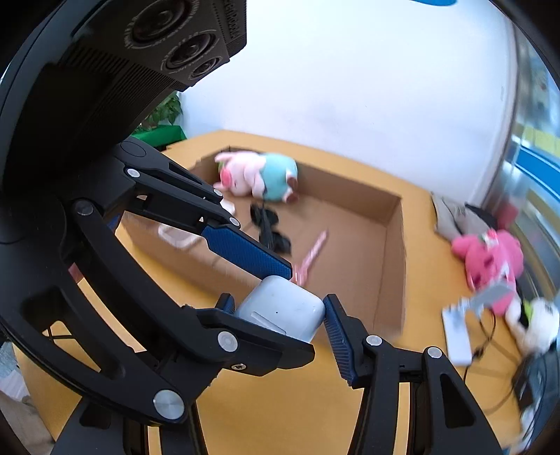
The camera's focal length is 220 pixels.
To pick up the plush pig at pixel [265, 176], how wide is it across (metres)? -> I'd estimate 0.091 metres.
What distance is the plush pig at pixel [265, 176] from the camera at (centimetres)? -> It's 41.9 centimetres away.
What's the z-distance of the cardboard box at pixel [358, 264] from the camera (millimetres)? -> That's 353 millimetres.
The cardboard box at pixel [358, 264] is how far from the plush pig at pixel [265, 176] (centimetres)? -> Looks like 24.7 centimetres.
